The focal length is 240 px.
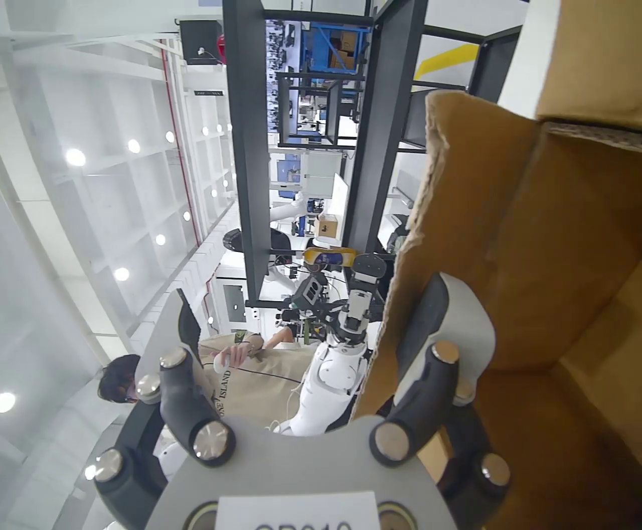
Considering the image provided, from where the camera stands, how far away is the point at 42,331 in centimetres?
321.2

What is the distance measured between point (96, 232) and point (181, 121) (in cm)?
251.3

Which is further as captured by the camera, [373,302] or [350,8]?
[350,8]

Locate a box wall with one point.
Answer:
(526,226)

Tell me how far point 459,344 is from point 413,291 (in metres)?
0.038

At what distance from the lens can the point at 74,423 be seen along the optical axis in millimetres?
3418

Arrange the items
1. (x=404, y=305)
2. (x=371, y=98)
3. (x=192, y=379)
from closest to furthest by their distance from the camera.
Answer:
(x=192, y=379)
(x=404, y=305)
(x=371, y=98)

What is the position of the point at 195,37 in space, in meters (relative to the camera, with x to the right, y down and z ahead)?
(-1.499, -2.937, 2.899)

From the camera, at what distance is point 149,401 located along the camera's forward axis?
0.074 m

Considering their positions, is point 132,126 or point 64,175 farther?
point 132,126

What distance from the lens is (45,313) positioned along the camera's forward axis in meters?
3.249

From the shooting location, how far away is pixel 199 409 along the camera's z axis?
6.6cm

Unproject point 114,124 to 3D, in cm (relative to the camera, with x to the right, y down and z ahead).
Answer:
(-327.5, -233.2, 381.1)

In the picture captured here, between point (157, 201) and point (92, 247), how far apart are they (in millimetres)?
1509

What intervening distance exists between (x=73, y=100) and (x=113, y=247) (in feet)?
7.249

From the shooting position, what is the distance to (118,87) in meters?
3.747

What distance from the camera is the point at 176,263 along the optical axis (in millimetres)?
5275

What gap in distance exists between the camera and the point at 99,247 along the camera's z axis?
369.7 centimetres
